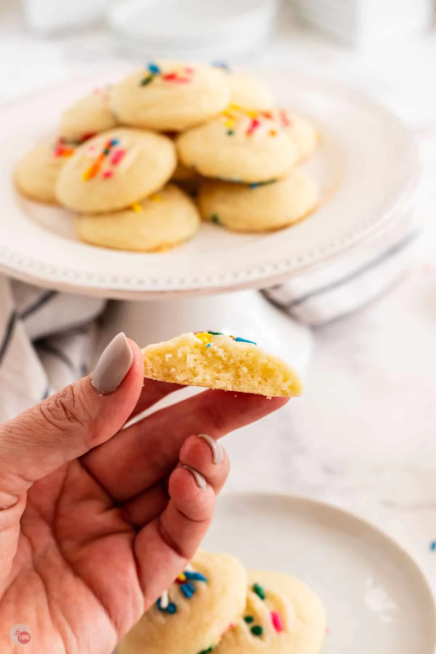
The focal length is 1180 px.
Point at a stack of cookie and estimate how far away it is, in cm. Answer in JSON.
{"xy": [176, 150], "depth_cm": 60.9}
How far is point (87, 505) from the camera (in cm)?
47.4
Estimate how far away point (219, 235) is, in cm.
59.8
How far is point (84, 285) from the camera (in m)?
0.524
